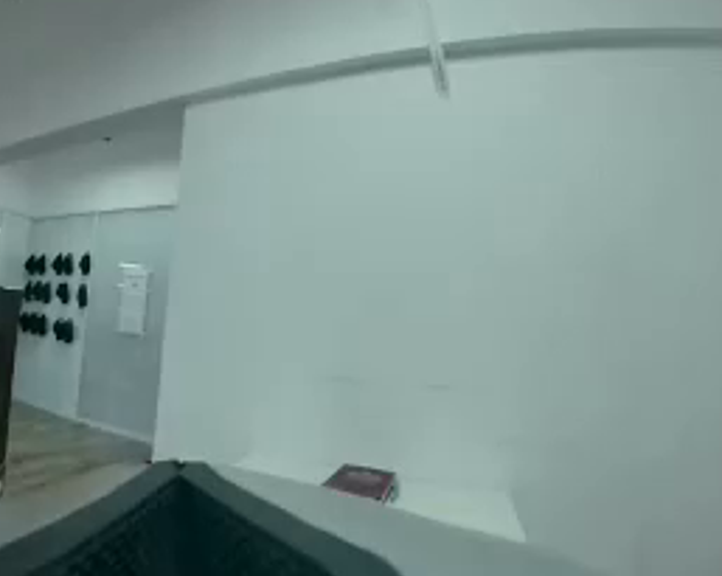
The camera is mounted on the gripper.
Q: How much depth separates pixel 540,77 from pixel 181,35 in m? A rough figure will do. Tell me briefly.
A: Roughly 0.2 m farther from the camera.
Q: I want to know how far pixel 35,51 is from the camera. Report lengths in m. A rough figure will do. Tell me briefly.
A: 1.8 m from the camera.
Q: Pick the farther one: pixel 366,54 or the red book at 363,479. Answer in a sentence.
A: The more distant is pixel 366,54.
